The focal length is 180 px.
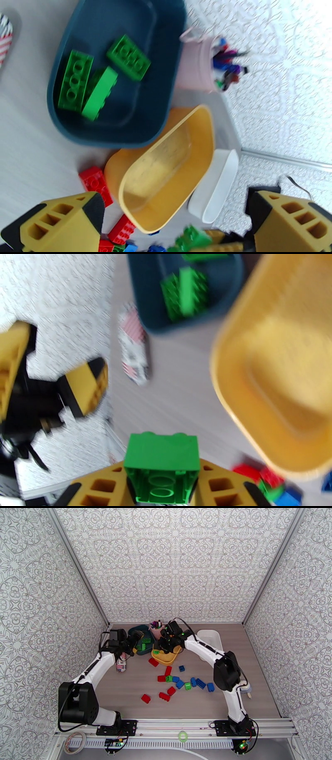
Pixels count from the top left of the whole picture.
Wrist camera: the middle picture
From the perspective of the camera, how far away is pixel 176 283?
0.721 ft

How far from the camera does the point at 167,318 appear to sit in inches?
9.86

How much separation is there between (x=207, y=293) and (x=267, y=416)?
17.1 cm

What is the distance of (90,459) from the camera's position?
0.670m

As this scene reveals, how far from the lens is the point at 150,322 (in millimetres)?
232

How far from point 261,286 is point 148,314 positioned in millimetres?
163

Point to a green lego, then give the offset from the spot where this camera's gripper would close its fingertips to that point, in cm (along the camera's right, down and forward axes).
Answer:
(161, 467), offset (-0.3, -1.5, -2.6)

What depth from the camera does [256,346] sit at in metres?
0.174

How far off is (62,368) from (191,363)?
0.421m

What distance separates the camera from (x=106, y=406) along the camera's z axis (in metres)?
0.640

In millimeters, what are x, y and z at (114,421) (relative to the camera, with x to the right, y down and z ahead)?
(-171, 133, 565)

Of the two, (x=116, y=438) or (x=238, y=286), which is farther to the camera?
(x=116, y=438)

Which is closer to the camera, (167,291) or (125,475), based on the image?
(125,475)

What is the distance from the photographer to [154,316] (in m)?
0.240

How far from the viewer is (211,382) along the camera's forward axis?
0.243 metres

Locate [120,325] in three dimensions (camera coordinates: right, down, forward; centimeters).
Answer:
(-8.8, -11.4, 32.9)

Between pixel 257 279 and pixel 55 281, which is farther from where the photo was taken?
pixel 55 281

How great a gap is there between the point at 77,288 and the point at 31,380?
0.397 metres
